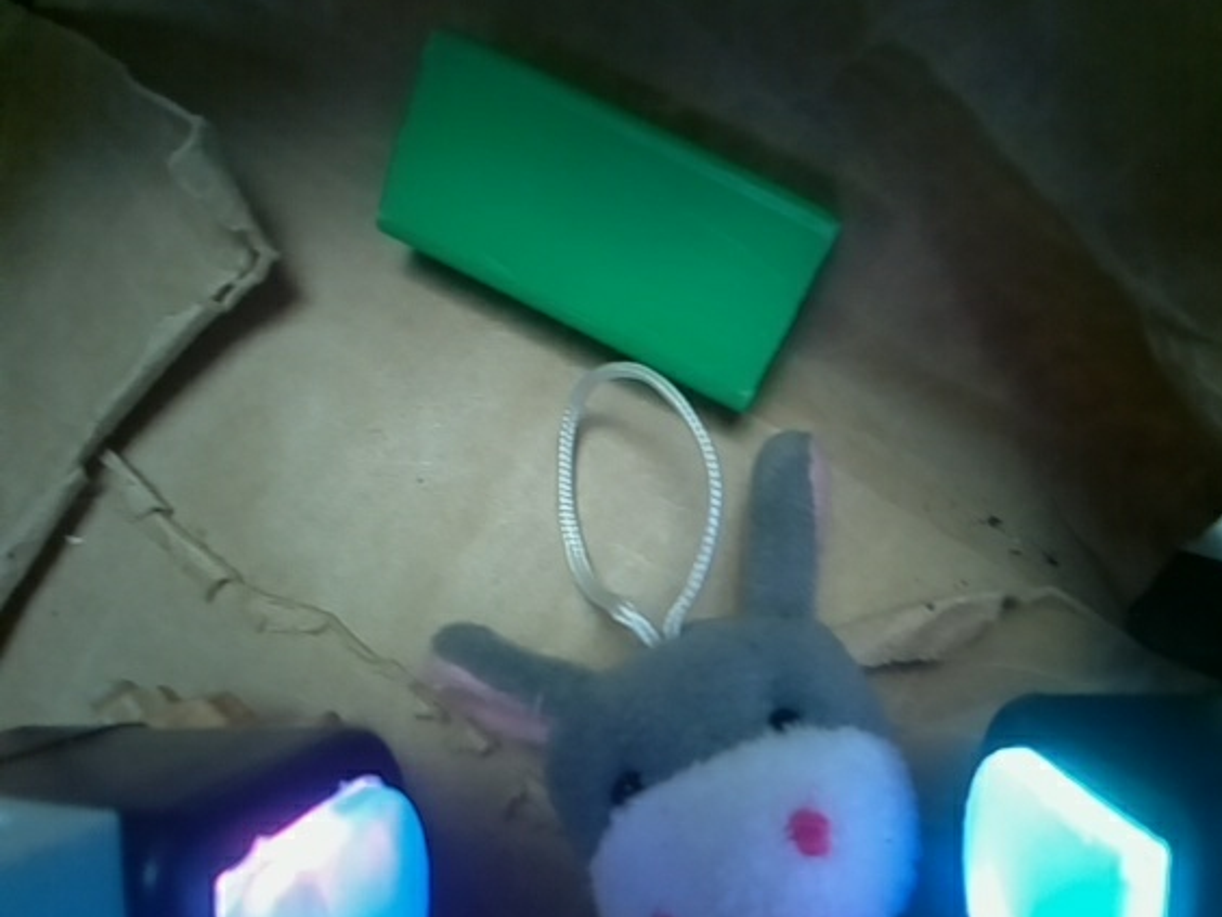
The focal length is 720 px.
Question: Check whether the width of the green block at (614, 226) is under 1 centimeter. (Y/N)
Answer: N

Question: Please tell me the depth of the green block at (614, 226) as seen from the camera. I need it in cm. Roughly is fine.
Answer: 10 centimeters

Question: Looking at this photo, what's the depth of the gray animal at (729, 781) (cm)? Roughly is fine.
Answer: 7 centimeters

